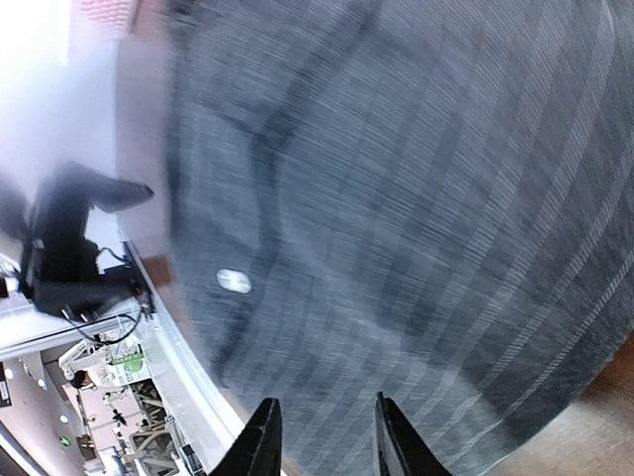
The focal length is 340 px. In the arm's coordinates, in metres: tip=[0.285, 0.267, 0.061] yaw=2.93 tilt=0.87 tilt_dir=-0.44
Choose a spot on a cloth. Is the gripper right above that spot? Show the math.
Cloth: pixel (408, 168)
Spot straight below the gripper: (402, 366)
Error right in the picture: about -0.002 m
Error up in the picture: about 0.071 m
Picture right, in the arm's axes = (cos(yaw), sin(yaw)) = (cos(2.93), sin(2.93)) = (-0.978, 0.210)
Picture up, in the arm's axes = (-sin(yaw), cos(yaw)) = (-0.210, -0.978)
Move = error right * picture right + error up * picture up = -0.002 * (-0.978, 0.210) + 0.071 * (-0.210, -0.978) = (-0.013, -0.070) m
Goal = tip + move = (0.285, 0.267) + (-0.013, -0.070) = (0.272, 0.197) m
Distance to move = sqrt((-0.013)^2 + (-0.070)^2) = 0.071 m
Lined up (within 0.02 m)? 0.071 >= 0.02, so no
